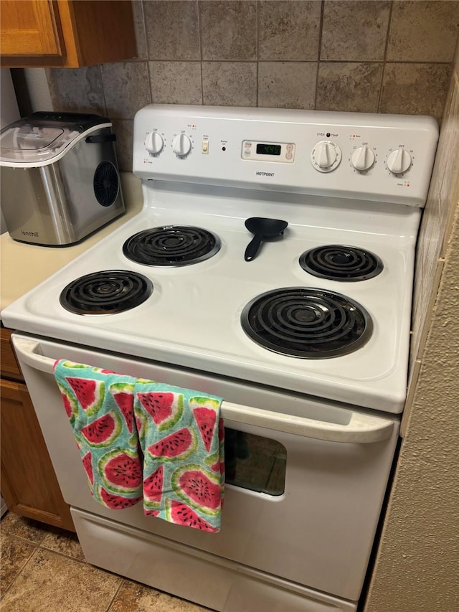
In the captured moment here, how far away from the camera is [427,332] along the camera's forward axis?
583 millimetres

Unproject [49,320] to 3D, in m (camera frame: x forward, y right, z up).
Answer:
(0.87, -0.33, -0.03)

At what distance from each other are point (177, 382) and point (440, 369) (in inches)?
16.6

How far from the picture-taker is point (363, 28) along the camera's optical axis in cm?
104

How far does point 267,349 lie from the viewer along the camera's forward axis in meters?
0.78

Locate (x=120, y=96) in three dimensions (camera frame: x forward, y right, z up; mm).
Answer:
(1304, -300, 574)

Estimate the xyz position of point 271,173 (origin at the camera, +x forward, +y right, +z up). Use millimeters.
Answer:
(1126, 99, 314)

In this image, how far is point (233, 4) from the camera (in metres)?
1.10

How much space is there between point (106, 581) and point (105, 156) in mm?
1157

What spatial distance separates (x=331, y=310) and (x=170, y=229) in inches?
20.1

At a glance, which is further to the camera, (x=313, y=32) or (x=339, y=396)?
(x=313, y=32)

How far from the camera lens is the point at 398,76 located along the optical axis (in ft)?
3.48

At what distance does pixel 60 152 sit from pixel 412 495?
3.33 ft

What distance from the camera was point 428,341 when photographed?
0.58 metres

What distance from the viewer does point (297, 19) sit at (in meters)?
1.07

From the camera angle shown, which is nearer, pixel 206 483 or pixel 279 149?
pixel 206 483

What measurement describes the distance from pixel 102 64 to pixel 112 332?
2.70ft

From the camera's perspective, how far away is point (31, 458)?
1.21 metres

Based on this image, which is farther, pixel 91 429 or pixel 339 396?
pixel 91 429

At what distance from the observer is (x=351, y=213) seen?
1133 mm

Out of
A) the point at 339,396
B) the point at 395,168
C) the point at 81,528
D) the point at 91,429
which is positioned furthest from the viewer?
the point at 81,528

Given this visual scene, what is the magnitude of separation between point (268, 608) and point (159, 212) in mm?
1005

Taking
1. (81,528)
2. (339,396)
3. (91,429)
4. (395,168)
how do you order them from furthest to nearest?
1. (81,528)
2. (395,168)
3. (91,429)
4. (339,396)
